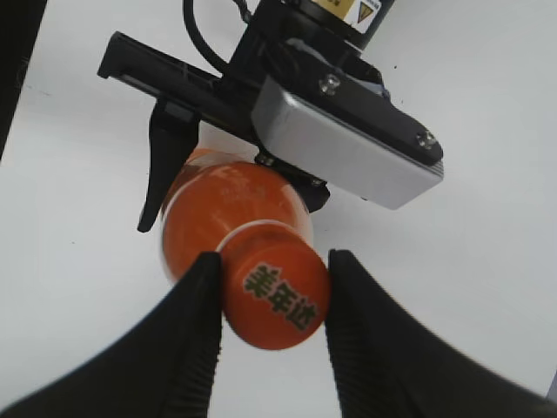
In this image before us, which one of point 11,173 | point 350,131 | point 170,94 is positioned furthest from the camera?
point 11,173

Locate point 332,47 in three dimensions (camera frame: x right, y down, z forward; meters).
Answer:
(0.023, -0.065, 0.190)

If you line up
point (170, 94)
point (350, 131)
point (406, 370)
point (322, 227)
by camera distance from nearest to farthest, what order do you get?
1. point (406, 370)
2. point (350, 131)
3. point (170, 94)
4. point (322, 227)

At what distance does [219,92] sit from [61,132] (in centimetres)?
17.3

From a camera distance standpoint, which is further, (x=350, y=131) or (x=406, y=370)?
(x=350, y=131)

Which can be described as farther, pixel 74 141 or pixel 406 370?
pixel 74 141

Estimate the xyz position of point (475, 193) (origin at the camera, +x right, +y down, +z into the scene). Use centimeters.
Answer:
(18.0, 0.0, 39.7)

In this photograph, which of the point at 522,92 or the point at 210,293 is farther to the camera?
the point at 522,92

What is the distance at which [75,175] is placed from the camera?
1.061 ft

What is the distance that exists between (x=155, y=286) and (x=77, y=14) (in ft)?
0.696

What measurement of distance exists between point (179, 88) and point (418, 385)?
6.96 inches

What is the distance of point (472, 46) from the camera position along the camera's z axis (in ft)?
1.227

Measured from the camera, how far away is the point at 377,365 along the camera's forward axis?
2.77 inches

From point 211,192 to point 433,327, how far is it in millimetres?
327

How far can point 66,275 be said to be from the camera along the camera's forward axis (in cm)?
33.4

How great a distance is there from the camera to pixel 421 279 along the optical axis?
1.310 ft

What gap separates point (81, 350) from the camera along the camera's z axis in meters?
0.345

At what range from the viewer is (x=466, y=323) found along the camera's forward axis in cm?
41.6

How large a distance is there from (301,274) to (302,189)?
128 millimetres

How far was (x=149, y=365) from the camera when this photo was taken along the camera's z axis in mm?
69

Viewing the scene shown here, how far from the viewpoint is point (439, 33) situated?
36.7cm

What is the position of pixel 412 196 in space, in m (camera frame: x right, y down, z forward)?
(0.051, 0.001, 0.164)

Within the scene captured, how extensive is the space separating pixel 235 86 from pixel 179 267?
90 mm
